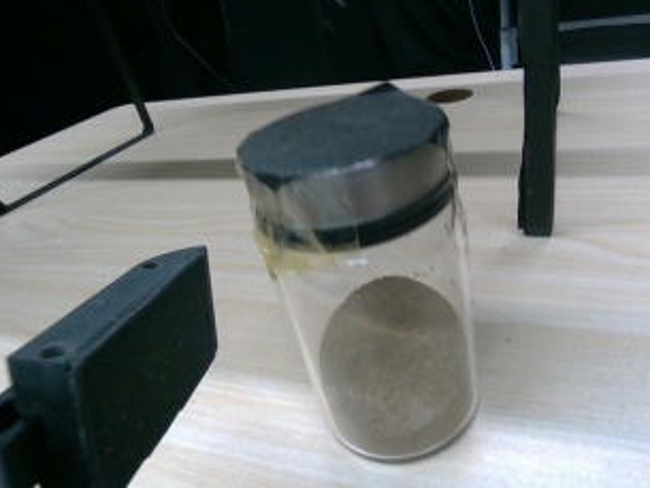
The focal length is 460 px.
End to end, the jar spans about 0.113 metres.
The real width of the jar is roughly 0.052 metres.
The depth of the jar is 0.098 metres.
